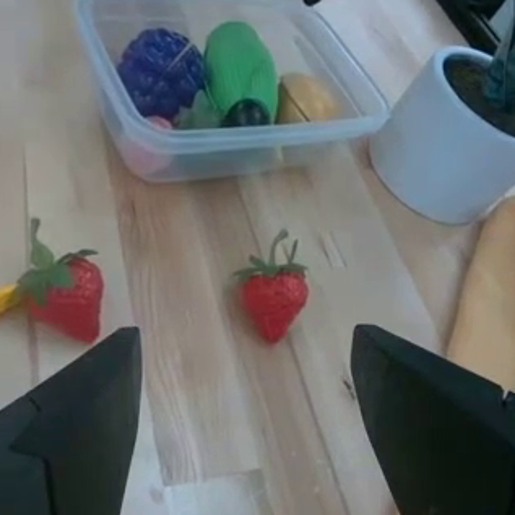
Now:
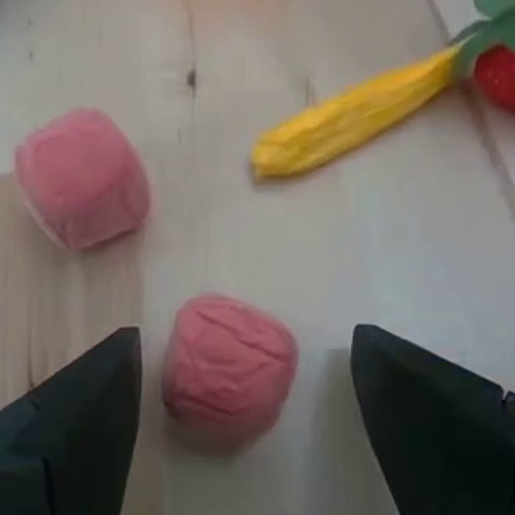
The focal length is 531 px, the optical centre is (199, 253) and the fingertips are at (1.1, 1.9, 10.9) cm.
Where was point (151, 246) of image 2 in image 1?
out of view
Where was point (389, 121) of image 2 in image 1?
out of view
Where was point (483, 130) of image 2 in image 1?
[32, 334]
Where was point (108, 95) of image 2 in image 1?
out of view
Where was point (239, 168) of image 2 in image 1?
out of view
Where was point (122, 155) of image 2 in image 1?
out of view
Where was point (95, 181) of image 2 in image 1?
out of view
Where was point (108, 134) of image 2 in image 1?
out of view
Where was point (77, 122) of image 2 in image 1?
out of view
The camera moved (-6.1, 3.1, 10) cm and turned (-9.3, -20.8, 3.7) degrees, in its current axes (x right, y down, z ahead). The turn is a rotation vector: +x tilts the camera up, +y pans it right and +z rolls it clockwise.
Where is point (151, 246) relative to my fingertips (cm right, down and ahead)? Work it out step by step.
Match in image 1: out of view, so can't triangulate
Depth by eye ≈ 12.8 cm
Right of the camera = (x - centre x) × depth / focal length = (151 - 199) × 12.8 / 531 = -1.2 cm
Down from the camera = (y - centre y) × depth / focal length = (246 - 253) × 12.8 / 531 = -0.2 cm
Offset = (right, down, depth) - fingertips = (-1.2, -0.2, 12.8) - (1.1, 1.9, 10.9) = (-2.3, -2.1, 1.9) cm
Is that point where the fingertips would close? no
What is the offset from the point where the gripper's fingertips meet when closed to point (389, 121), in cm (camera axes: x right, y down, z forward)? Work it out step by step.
Match in image 1: out of view, so can't triangulate
Depth by eye ≈ 13.7 cm
Right of the camera = (x - centre x) × depth / focal length = (389 - 199) × 13.7 / 531 = 4.9 cm
Down from the camera = (y - centre y) × depth / focal length = (121 - 253) × 13.7 / 531 = -3.4 cm
Offset = (right, down, depth) - fingertips = (4.9, -3.4, 13.7) - (1.1, 1.9, 10.9) = (3.8, -5.3, 2.8) cm
Is that point where the fingertips would close? no
